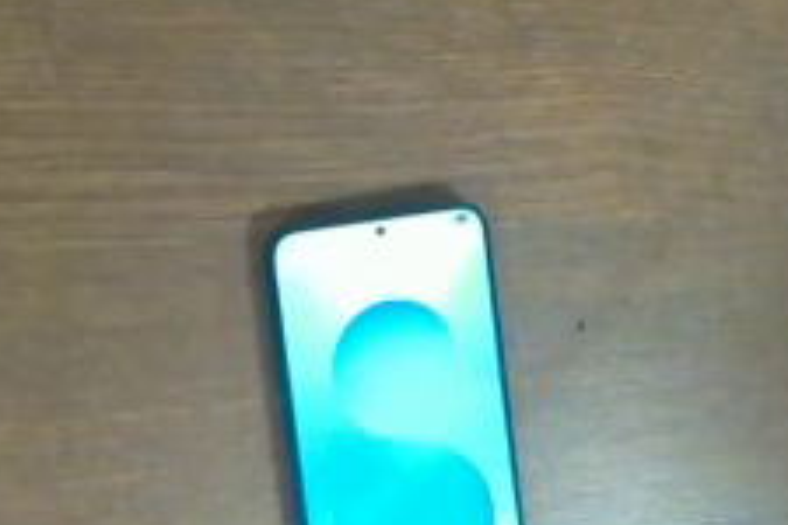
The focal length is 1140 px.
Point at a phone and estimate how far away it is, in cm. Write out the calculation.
Position in the image: (379, 281)
Opposite edges: (296, 471), (512, 443)
Apparent size = √((512 − 296)² + (471 − 443)²) = 218 px
Actual size ≈ 7.3 cm
Depth = focal length × actual size / apparent size = 1140 × 7.3 / 218 = 38.2 cm
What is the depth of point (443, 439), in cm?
37.6
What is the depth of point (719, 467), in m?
0.422
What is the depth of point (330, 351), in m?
0.366
